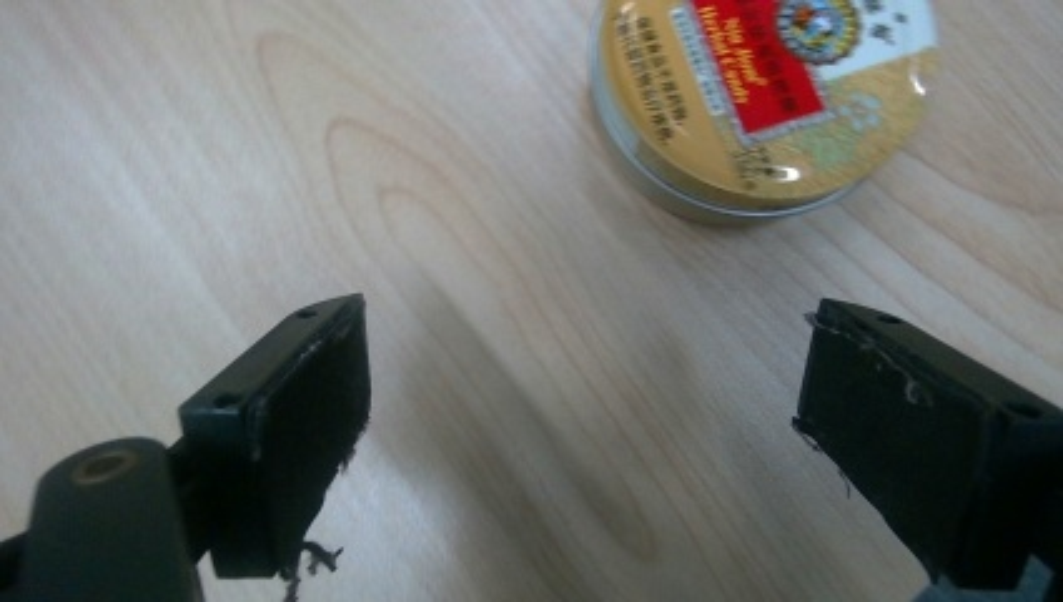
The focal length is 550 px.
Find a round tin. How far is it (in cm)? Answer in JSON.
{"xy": [758, 94], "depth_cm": 11.2}
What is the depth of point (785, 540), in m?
0.123
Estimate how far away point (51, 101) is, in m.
0.133
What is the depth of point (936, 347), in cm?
7.4
